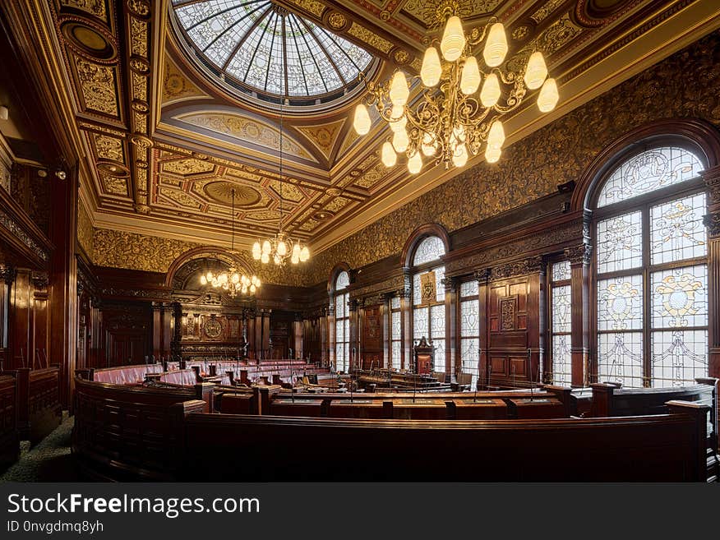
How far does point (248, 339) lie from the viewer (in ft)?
49.0

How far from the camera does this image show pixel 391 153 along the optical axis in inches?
174

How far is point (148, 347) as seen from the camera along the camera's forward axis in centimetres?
1341

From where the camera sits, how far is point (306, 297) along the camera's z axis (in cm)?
1609

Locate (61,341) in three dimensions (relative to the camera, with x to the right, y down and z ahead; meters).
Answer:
(-5.55, 1.33, 7.16)

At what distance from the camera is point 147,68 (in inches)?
248

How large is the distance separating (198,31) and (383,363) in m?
9.00

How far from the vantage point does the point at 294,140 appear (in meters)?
9.82

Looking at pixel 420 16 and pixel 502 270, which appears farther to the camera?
pixel 502 270

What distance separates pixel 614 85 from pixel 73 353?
10.5 m

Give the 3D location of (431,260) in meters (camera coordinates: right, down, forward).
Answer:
(1.81, -0.23, 9.73)

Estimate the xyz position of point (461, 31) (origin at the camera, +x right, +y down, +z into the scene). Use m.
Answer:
(0.91, -2.15, 3.47)

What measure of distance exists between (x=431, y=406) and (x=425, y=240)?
6.98 metres

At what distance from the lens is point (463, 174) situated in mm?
8751

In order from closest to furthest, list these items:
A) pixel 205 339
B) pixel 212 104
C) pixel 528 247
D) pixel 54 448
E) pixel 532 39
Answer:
pixel 54 448 → pixel 532 39 → pixel 528 247 → pixel 212 104 → pixel 205 339

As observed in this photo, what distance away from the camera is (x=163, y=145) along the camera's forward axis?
8624mm

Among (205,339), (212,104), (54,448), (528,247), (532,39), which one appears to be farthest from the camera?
(205,339)

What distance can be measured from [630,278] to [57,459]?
7.67 meters

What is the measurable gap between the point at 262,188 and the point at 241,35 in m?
4.30

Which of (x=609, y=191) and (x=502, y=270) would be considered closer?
(x=609, y=191)

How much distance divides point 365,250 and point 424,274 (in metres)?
2.99

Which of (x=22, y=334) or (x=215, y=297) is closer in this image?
(x=22, y=334)

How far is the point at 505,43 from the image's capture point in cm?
350
